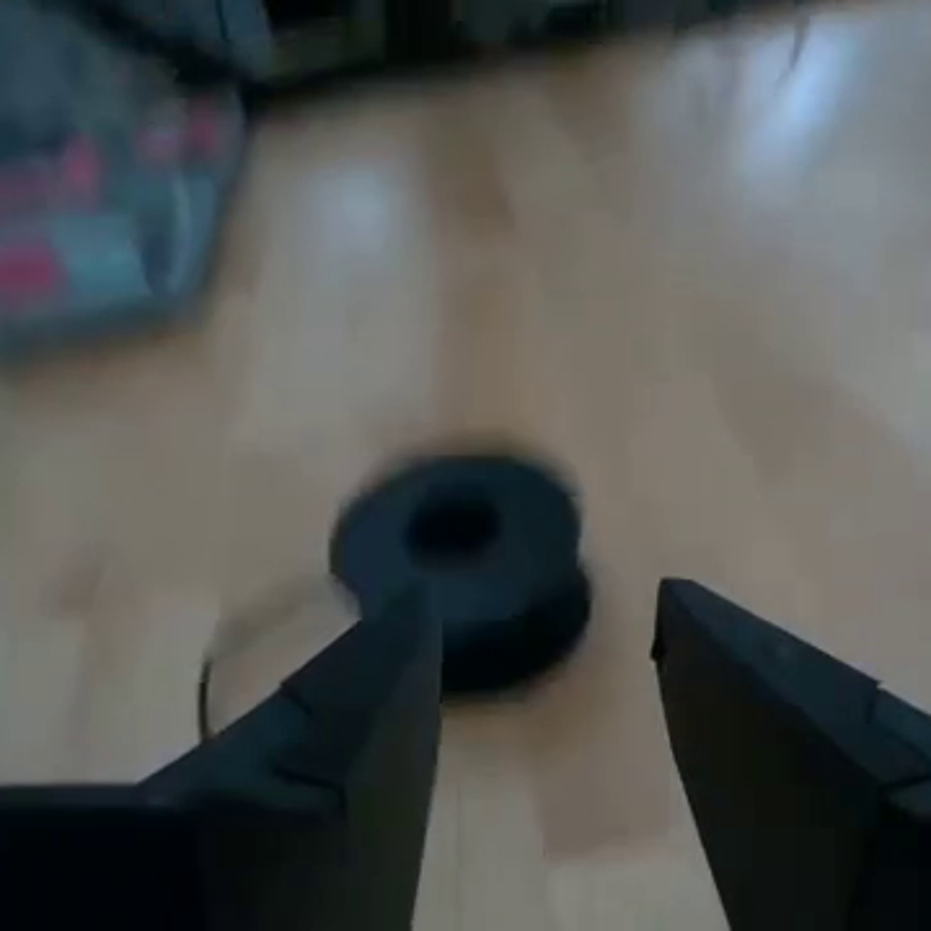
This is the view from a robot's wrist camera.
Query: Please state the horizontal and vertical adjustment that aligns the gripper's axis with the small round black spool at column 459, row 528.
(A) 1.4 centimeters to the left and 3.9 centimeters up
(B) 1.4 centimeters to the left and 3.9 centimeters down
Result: B
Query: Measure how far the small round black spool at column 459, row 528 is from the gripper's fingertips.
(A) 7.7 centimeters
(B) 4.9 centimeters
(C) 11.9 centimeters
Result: C
